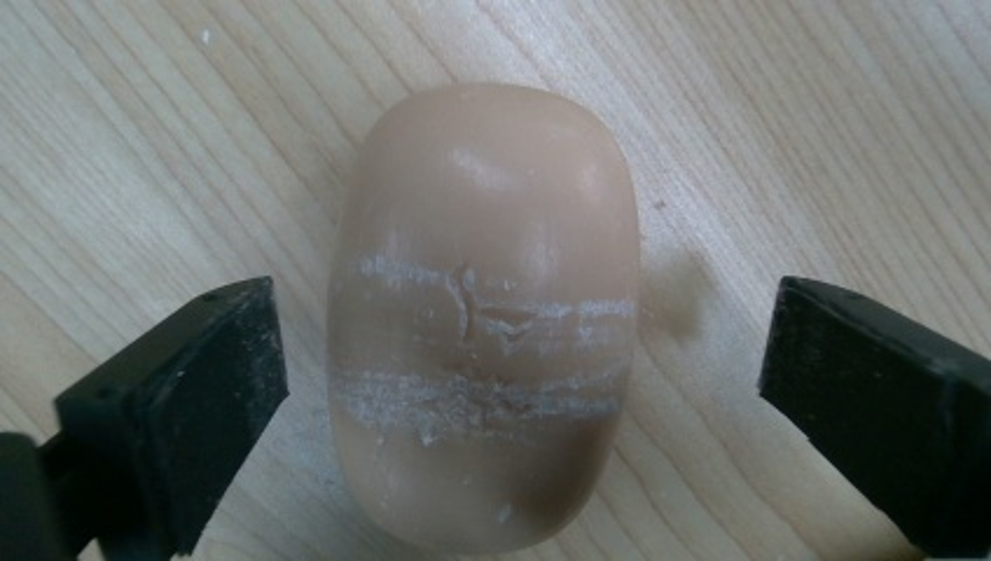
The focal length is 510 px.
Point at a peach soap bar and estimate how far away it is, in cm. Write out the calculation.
Pixel: (487, 272)
Endpoints: (330, 319), (634, 319)
Span in the image = 634 − 330 = 304 px
Actual span ≈ 4.9 cm
Distance = focal length × actual span / span in the image = 510 × 4.9 / 304 = 8.2 cm
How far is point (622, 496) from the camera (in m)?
0.120
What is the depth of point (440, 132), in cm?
7.8
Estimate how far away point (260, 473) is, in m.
0.118
